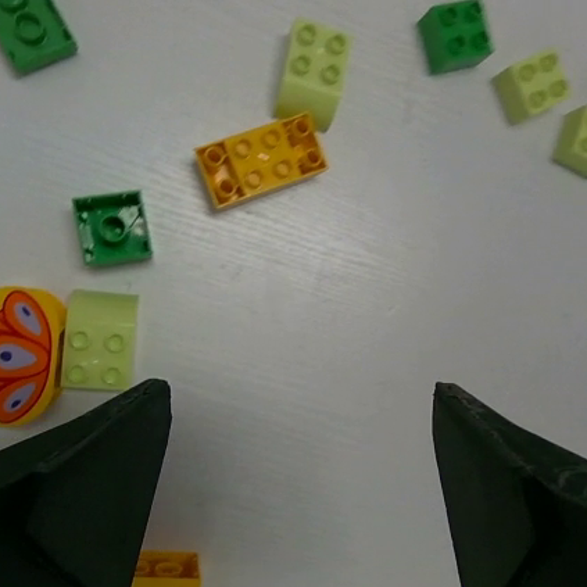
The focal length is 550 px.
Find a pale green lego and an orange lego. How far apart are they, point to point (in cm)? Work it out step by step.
Pale green lego: pixel (100, 340), depth: about 26.2 cm
Orange lego: pixel (261, 160), depth: about 27.9 cm
Difference across the image: about 11.9 cm
Depth difference = 27.9 - 26.2 = 1.7 cm
Total distance = sqrt(difference across the image^2 + depth difference^2) = sqrt(11.9^2 + 1.7^2) = 12.0 cm
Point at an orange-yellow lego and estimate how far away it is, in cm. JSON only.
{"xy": [164, 584], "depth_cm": 26.4}
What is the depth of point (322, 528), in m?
0.317
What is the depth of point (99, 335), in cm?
26.1
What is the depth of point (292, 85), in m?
0.281
